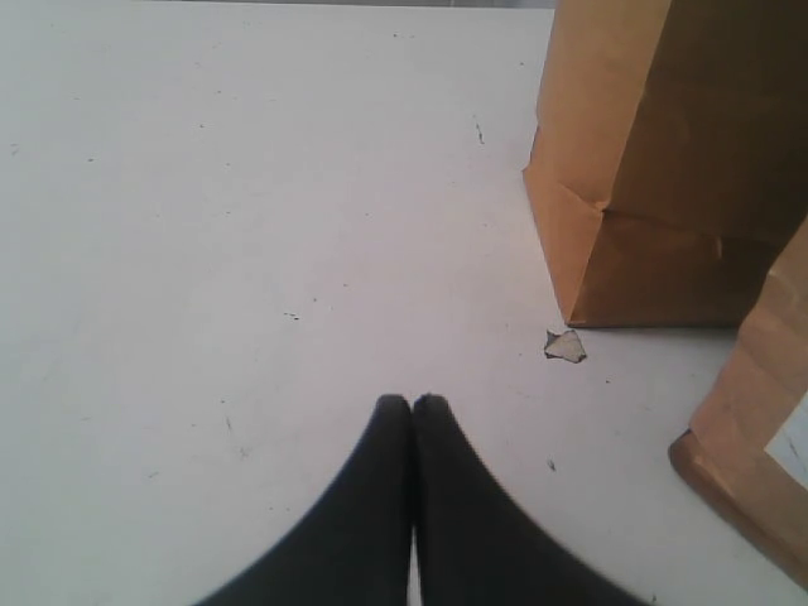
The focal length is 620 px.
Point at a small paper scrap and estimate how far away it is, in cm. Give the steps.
Location: (564, 347)
Edges: (544, 346), (582, 346)
Apparent size = 582 - 544 = 38 px
True size ≈ 1.9 cm
Distance = focal length · true size / apparent size = 620 · 1.9 / 38 = 31.0 cm
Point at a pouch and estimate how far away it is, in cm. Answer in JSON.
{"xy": [758, 418], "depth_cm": 21.8}
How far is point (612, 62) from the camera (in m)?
0.26
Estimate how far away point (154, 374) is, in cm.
29.4
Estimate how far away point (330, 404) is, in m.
0.28
